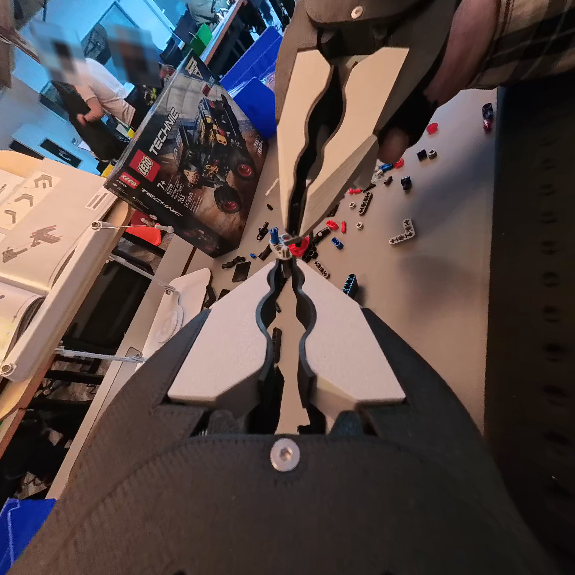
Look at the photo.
[request] Give me the depth of the box seen at (193, 165). No need to be exact.
[reply] 362mm
[request] how far the tabletop seen at (435, 295) from the small assembly seen at (281, 244)
No need to be exact.
[reply] 137mm
[request] What depth does the camera see point (37, 4) at? No need to be exact.
[reply] 4284mm
[request] Say how much deeper the tabletop seen at (435, 295) sits than the small assembly seen at (281, 244). No need to be exact.
[reply] 50mm
[request] Could you work out the distance between point (54, 179) and the box seen at (193, 165)? No need to be exact.
[reply] 195mm
[request] How much more depth does point (13, 551) have than point (246, 394)? No need to be exact.
[reply] 179mm
[request] does point (293, 341) sit closer to the lens than point (54, 179) does
[reply] Yes
